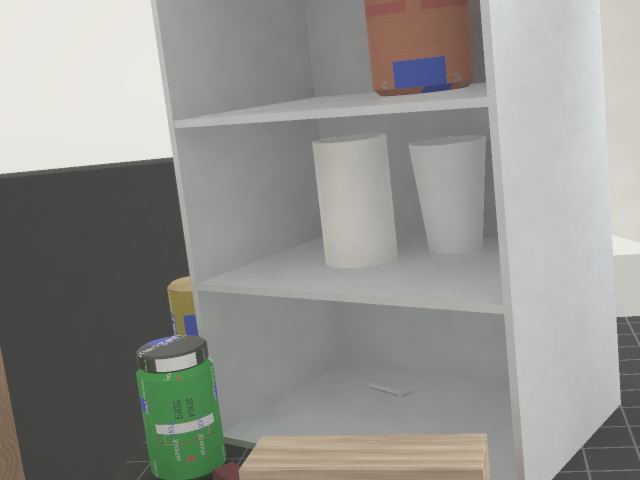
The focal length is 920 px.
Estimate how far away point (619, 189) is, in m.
5.57
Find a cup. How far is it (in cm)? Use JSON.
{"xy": [451, 191], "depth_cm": 81.1}
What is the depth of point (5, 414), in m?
1.26
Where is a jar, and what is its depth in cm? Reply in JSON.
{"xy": [180, 408], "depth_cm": 76.0}
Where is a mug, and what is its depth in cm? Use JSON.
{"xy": [355, 200], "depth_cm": 80.6}
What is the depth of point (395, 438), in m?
0.66
